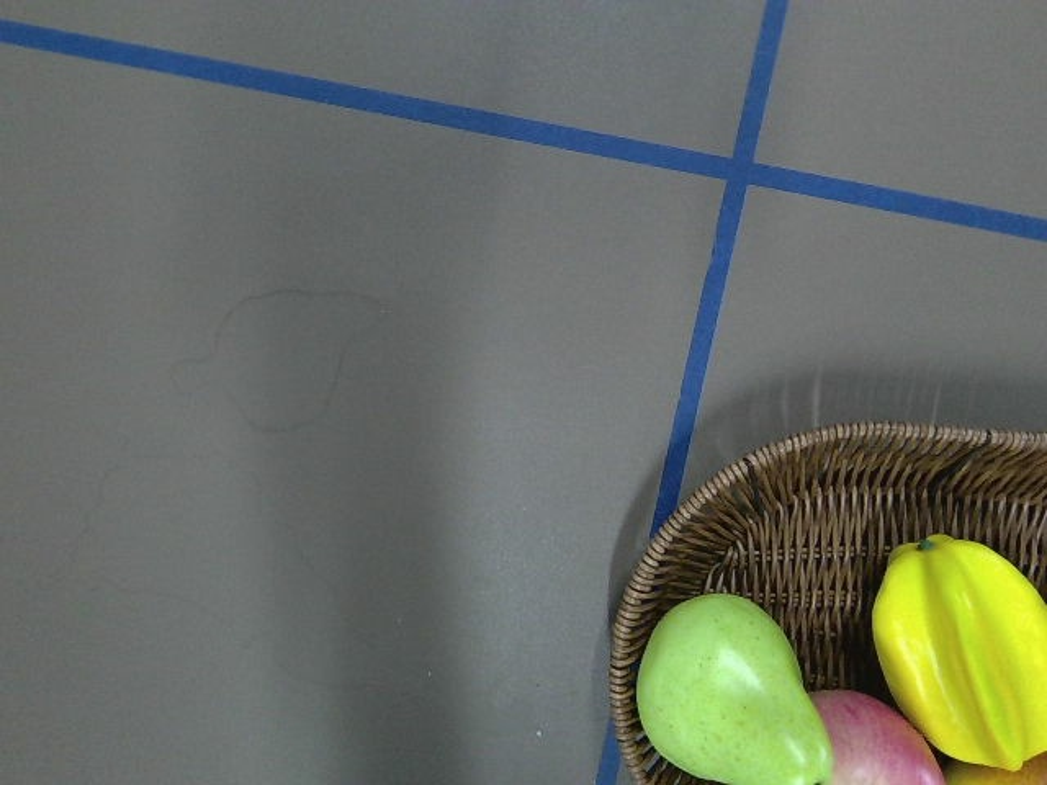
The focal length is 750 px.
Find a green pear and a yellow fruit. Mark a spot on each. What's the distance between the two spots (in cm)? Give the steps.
Green pear: at (730, 695), depth ≈ 30.5 cm
Yellow fruit: at (964, 653), depth ≈ 31.5 cm
Difference in the image plane ≈ 10.2 cm
Depth difference = 31.5 - 30.5 = 1.0 cm
Total distance = √(difference in the image plane² + depth difference²) = √(10.2² + 1.0²) = 10.2 cm
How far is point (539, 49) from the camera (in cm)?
34.8
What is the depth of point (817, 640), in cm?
37.1
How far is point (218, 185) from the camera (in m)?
0.356
